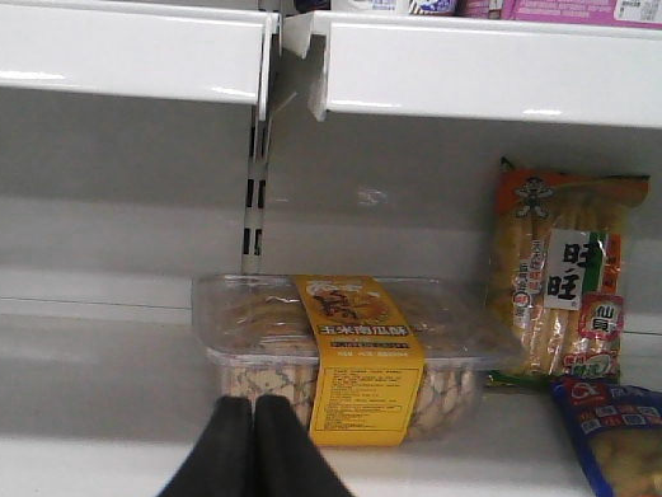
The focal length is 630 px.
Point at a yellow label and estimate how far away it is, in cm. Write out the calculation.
Pixel: (372, 356)
Edges: (320, 363), (423, 352)
Span in the image = sqrt((423 - 320)^2 + (363 - 352)^2) = 104 px
Real span: about 7.2 cm
Distance from the camera = focal length * real span / span in the image = 630 * 7.2 / 104 = 43.6 cm
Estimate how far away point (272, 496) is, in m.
0.084
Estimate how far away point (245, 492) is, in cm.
8.7
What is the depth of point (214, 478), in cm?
8.6
